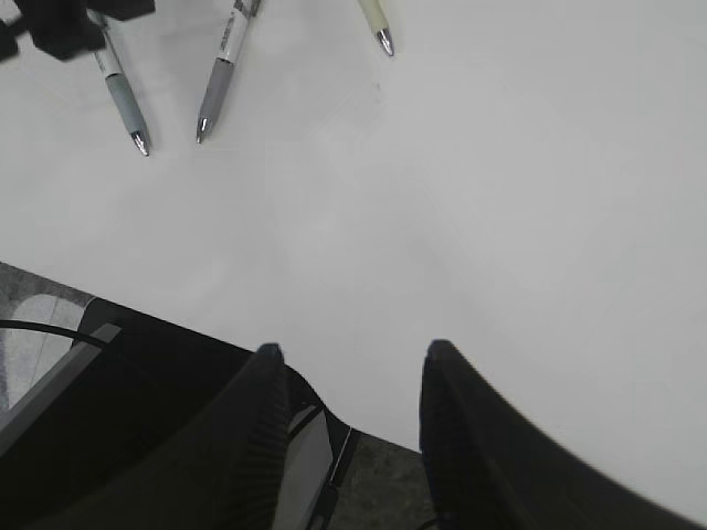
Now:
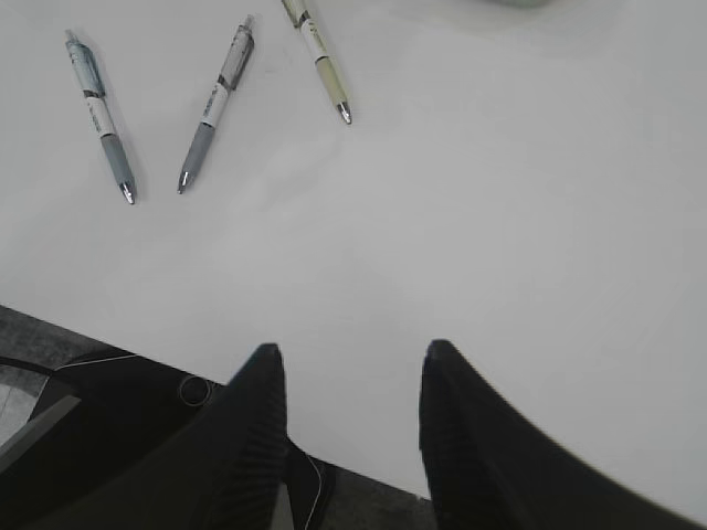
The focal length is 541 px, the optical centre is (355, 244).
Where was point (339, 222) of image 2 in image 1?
[378, 175]
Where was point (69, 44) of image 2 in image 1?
out of view
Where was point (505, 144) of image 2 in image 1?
[580, 78]
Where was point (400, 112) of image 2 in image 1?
[453, 39]
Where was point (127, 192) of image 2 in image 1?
[139, 141]
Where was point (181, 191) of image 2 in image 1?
[200, 140]
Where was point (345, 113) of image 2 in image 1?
[386, 42]
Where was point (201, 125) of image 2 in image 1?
[218, 61]
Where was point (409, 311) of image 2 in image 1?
[456, 278]
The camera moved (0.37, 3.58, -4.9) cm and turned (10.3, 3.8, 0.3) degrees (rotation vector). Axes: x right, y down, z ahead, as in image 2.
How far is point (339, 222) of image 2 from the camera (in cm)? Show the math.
Match in image 1: (378, 175)
Lens distortion: small
Without the rotation = (378, 175) rotated by (-10.3, -3.8, -0.3) degrees = (342, 273)
Parallax in y = 273 - 222 = 51 px
Pixels from centre = 273 - 244 = 29 px
Depth = (focal length × move down - pixels from centre × move ahead) / parallax = (541 × 3.58 - 29 × (-4.9)) / 51 = (1936.78 - (-142.1)) / 51 = 2078.88 / 51 = 40.8 cm
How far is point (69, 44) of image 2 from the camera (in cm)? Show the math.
Match in image 1: out of view, so can't triangulate
Depth ≈ 41.7 cm
